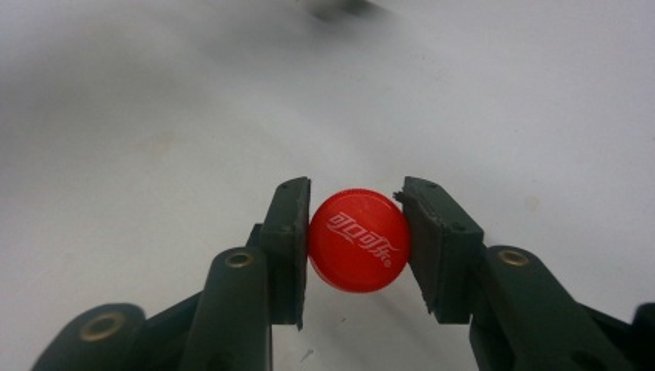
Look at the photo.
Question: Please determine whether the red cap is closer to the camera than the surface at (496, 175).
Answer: Yes.

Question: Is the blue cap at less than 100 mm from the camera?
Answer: Not in view.

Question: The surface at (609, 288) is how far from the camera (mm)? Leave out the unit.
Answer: 123

